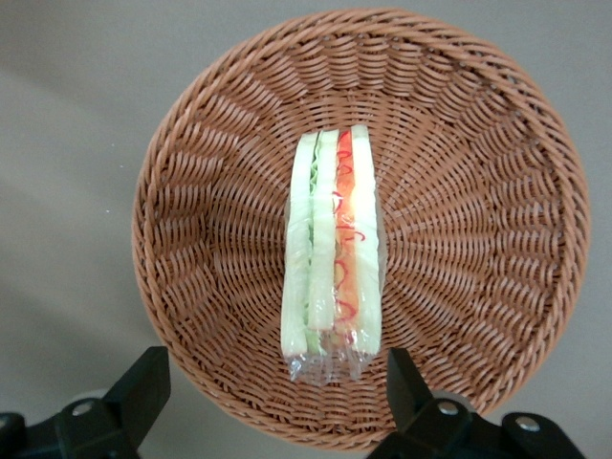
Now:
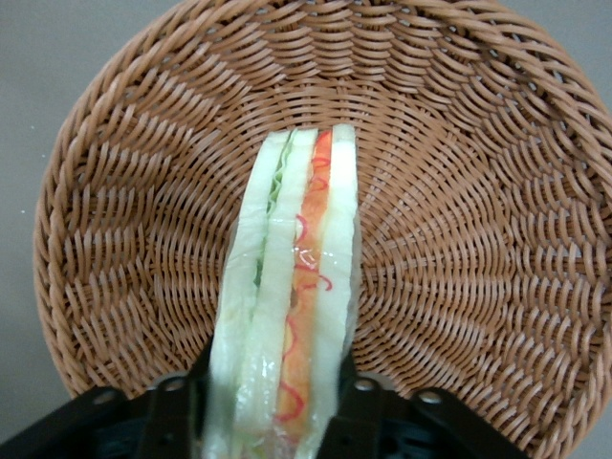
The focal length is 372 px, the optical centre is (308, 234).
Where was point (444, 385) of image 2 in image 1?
[447, 324]
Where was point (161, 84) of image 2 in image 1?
[219, 106]
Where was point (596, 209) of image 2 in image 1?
[548, 174]
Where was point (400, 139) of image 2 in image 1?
[398, 132]
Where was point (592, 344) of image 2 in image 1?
[554, 276]
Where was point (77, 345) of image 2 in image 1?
[166, 305]
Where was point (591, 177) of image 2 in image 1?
[541, 150]
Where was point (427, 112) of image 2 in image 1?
[418, 110]
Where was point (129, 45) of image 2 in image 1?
[198, 79]
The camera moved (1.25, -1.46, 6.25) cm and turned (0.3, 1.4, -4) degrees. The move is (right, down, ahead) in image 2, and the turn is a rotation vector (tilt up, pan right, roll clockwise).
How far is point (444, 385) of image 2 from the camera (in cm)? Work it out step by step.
In image 1: (447, 324)
Lens distortion: small
Corrected for the turn = (447, 324) rotated by (-0.3, -1.4, 4) degrees = (430, 334)
Parallax in y = 334 - 385 = -51 px
Pixels from centre = 334 - 234 = 100 px
Depth = (focal length * move down - pixels from centre * move ahead) / parallax = (372 * (-1.46) - 100 * 6.25) / (-51) = (-543.12 - 625) / (-51) = -1168.12 / (-51) = 22.9 cm
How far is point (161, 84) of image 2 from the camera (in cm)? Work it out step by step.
In image 1: (219, 106)
Lens distortion: small
Corrected for the turn = (219, 106) rotated by (-0.3, -1.4, 4) degrees = (219, 101)
Parallax in x = 219 - 161 = 58 px
Pixels from centre = 219 - 308 = -89 px
Depth = (focal length * move right - pixels from centre * move ahead) / parallax = (372 * 1.25 - (-89) * 6.25) / 58 = (465 - (-556.25)) / 58 = 1021.25 / 58 = 17.6 cm
